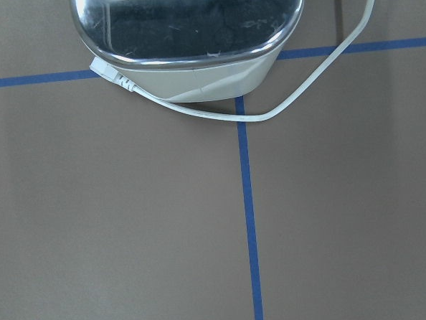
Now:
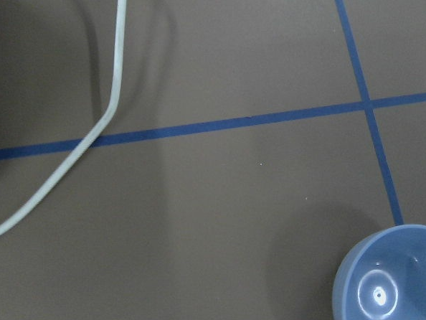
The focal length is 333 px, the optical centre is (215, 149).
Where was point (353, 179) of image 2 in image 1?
out of view
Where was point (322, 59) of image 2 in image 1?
out of view
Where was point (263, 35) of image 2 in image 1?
out of view
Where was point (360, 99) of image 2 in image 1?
out of view
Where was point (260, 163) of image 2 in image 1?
out of view
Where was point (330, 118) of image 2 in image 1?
out of view
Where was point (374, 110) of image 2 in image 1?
out of view
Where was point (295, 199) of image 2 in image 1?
out of view
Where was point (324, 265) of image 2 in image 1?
out of view
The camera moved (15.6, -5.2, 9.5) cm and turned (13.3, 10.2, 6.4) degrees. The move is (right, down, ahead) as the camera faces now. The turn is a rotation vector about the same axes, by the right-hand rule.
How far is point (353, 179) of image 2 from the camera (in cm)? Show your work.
Same point in image 1: out of view, so can't triangulate
Depth: about 36.2 cm
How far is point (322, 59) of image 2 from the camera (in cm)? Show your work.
Same point in image 1: out of view, so can't triangulate
Depth: about 39.3 cm
